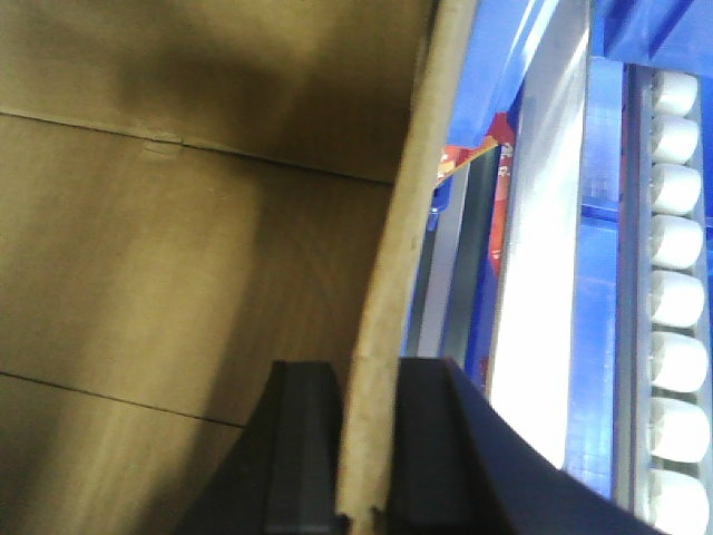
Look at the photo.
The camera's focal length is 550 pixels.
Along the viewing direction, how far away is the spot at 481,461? roughly 7.5 cm
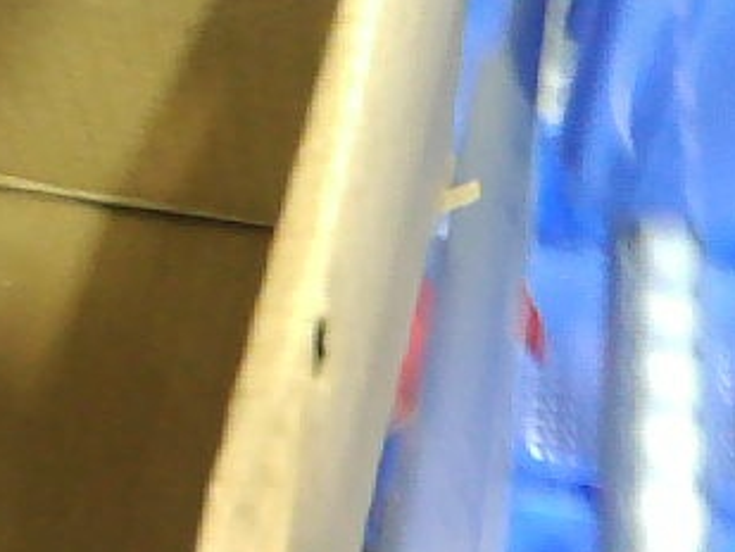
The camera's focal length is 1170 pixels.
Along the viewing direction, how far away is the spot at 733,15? roughly 48.4 cm
